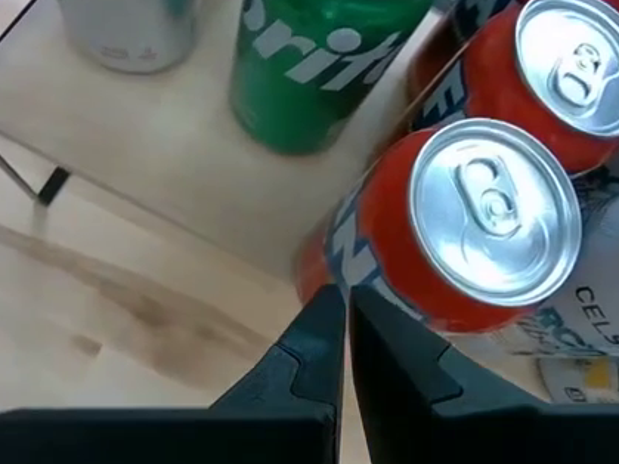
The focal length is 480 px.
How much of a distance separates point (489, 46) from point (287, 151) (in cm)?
11.3

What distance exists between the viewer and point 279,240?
0.792ft

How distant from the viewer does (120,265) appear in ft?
1.17

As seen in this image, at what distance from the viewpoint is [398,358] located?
7.1cm

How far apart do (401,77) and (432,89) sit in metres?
0.10

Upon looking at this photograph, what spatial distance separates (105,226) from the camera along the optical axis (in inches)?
14.23

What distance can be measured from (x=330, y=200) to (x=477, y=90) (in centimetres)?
10.8

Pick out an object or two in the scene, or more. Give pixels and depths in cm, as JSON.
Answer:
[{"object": "orange can", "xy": [469, 232], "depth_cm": 12.9}, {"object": "green can", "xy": [313, 46], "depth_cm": 16.1}]

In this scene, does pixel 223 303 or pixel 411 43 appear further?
pixel 223 303

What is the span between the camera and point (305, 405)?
0.06 m

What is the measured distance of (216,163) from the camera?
0.24 metres

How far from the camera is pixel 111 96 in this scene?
0.24 meters

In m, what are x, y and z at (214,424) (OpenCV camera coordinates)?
(-0.007, 0.014, 0.034)

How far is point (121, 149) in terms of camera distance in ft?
0.76

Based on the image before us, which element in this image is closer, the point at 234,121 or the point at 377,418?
the point at 377,418

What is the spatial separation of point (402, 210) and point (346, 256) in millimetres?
34

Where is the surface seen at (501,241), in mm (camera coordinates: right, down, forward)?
(52, 3, 131)

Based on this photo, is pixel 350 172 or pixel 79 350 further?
pixel 79 350
